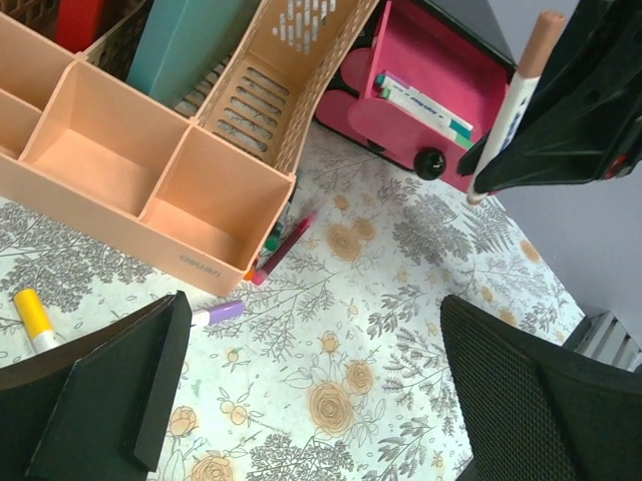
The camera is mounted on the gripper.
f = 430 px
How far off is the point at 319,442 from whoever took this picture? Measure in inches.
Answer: ~12.5 in
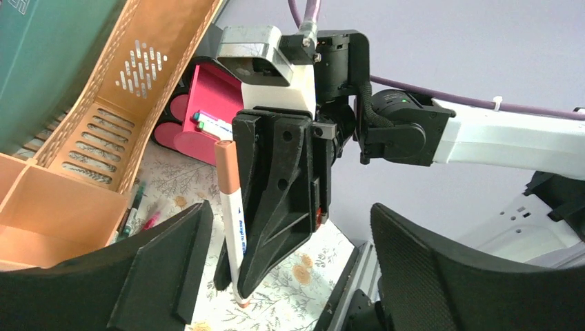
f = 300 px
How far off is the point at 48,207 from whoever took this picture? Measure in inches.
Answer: ~10.9 in
